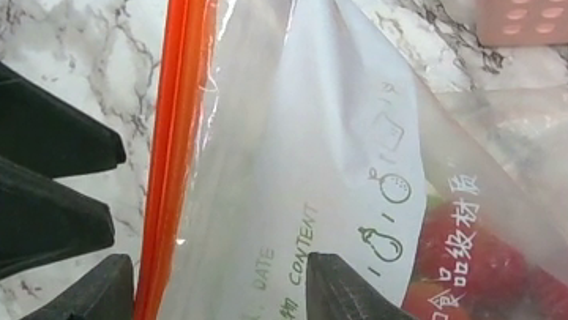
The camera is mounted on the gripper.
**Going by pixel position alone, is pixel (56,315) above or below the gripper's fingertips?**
Below.

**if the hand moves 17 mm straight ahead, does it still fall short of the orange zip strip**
Yes.

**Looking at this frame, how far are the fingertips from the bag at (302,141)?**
45 mm.

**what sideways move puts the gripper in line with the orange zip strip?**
Left: 7 mm.

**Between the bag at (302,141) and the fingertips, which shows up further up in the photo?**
The bag at (302,141).

